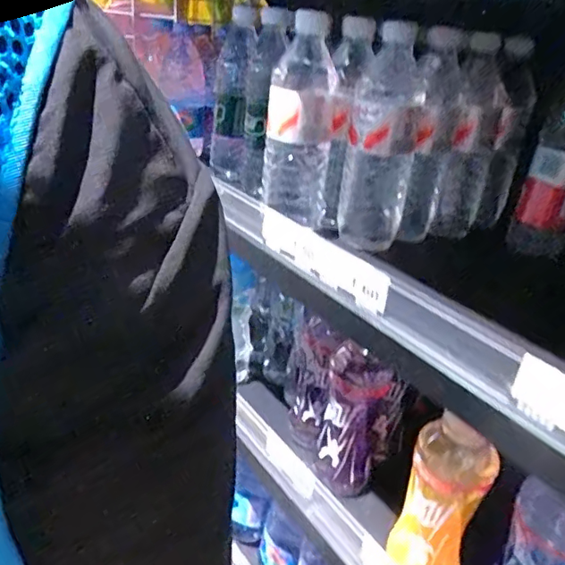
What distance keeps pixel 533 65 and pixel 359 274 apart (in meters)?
0.375

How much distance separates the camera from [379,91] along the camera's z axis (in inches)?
20.64

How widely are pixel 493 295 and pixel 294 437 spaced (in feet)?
1.181

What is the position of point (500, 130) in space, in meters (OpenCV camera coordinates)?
(0.257, -0.180, 0.623)

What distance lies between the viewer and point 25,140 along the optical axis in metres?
0.178

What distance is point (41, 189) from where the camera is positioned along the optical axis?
180mm

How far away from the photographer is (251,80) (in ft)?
2.217

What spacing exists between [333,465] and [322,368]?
4.35 inches

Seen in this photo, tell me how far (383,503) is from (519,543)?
222mm

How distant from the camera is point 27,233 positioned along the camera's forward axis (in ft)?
0.591

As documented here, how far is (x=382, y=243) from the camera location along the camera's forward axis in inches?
23.36

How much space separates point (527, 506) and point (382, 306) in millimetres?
197

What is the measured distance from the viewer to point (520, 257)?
0.675m

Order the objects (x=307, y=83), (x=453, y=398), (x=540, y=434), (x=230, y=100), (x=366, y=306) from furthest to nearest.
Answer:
(x=230, y=100) > (x=307, y=83) > (x=366, y=306) > (x=453, y=398) > (x=540, y=434)

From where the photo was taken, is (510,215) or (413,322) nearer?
(413,322)

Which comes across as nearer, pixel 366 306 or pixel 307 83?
pixel 366 306

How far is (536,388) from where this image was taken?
34.7cm

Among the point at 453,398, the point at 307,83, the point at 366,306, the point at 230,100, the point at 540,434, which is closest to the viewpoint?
the point at 540,434

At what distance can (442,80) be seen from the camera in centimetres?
53.9

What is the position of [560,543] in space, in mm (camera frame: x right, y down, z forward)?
(213, 201, 406)

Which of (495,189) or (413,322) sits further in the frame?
(495,189)

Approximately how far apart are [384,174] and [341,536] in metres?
0.389

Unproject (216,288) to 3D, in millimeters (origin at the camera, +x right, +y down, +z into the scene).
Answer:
(-29, 3, 232)
